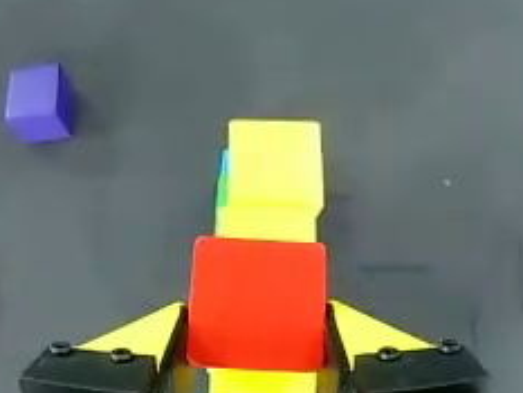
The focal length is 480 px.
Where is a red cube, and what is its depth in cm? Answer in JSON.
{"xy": [254, 302], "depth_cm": 10.2}
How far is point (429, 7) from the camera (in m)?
0.302
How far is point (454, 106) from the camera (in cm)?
26.9
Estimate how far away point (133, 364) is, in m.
0.077
